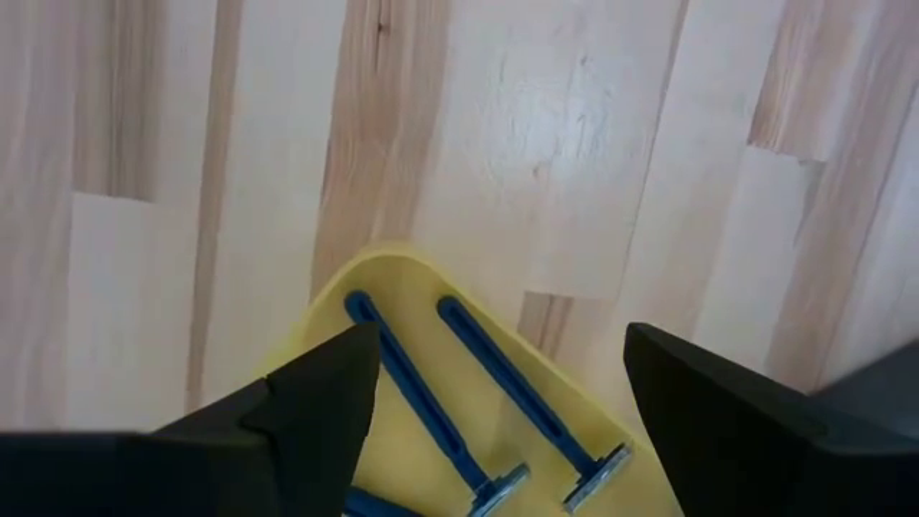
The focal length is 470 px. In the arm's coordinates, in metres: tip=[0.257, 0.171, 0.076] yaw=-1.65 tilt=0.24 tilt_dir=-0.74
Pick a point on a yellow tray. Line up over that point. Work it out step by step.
Yellow tray: at (417, 310)
Spot straight below the gripper: (455, 268)
Error right in the picture: about -0.016 m
Error up in the picture: about -0.018 m
Picture right, in the arm's axes = (cos(yaw), sin(yaw)) = (cos(-1.65), sin(-1.65)) = (-0.079, -0.997)
Picture up, in the arm's axes = (-sin(yaw), cos(yaw)) = (0.997, -0.079)
Move = error right * picture right + error up * picture up = -0.016 * (-0.079, -0.997) + (-0.018) * (0.997, -0.079) = (-0.017, 0.017) m
New position = tip + move = (0.257, 0.171) + (-0.017, 0.017) = (0.240, 0.188) m
Length of the move = sqrt((-0.017)^2 + 0.017^2) = 0.024 m
Lined up already (within 0.02 m)? 0.024 >= 0.02, so no
